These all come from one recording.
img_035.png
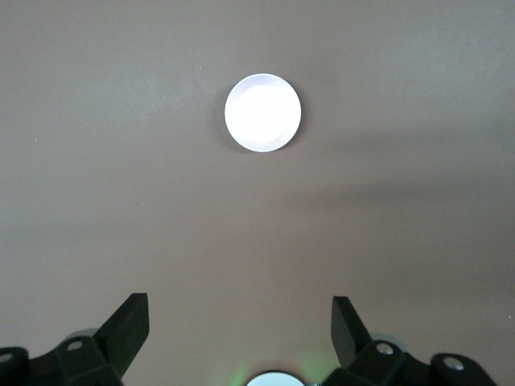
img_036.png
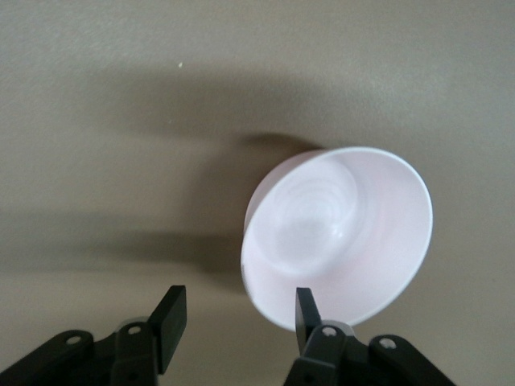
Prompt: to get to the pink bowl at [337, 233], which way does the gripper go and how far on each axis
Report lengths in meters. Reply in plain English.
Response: 0.065m to the right, 0.032m up and 0.055m forward from the fingertips.

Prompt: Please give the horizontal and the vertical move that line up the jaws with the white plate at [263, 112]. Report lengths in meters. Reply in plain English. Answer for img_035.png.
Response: You'd go 0.016m to the right and 0.170m up.

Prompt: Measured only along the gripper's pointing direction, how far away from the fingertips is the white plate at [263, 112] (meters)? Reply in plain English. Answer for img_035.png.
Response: 0.375m in the pointing direction.

